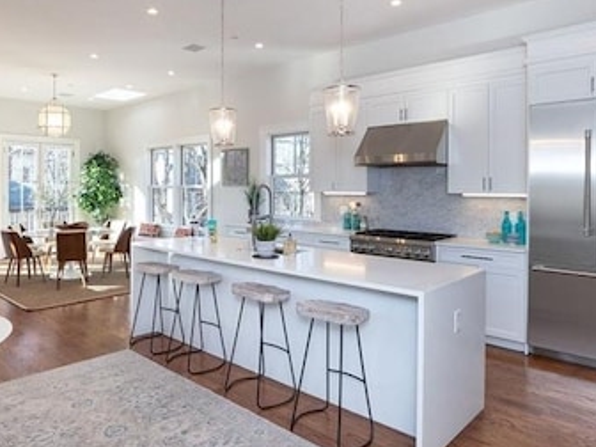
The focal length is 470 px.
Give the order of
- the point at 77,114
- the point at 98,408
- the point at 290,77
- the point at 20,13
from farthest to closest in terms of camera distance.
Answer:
the point at 77,114, the point at 290,77, the point at 20,13, the point at 98,408

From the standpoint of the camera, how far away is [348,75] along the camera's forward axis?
5.85 m

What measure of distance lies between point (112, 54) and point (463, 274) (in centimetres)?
503

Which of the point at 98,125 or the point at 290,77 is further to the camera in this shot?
the point at 98,125

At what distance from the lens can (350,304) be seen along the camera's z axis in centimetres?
311

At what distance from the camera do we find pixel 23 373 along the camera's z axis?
11.3 feet

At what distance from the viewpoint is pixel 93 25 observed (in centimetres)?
468

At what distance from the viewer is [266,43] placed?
5.55 meters

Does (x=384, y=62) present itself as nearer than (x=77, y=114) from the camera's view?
Yes

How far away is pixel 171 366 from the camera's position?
3.75m

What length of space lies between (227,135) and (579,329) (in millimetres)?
3268

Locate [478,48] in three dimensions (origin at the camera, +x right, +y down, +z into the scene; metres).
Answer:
(1.76, -1.77, 4.95)

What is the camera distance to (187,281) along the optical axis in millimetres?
3590

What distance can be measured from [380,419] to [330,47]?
4.36m

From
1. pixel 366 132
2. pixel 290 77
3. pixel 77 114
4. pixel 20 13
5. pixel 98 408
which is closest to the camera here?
pixel 98 408

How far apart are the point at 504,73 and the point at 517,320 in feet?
7.32

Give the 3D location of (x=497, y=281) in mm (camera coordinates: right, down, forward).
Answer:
(1745, 503, 4541)

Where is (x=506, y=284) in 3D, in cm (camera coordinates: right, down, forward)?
(180, 53, 449)

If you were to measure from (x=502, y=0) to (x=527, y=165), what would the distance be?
155 centimetres

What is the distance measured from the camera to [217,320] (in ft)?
13.0

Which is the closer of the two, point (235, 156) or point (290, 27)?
point (290, 27)

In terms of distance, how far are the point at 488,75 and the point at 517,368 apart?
262 centimetres

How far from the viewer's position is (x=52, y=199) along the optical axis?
9.25 meters
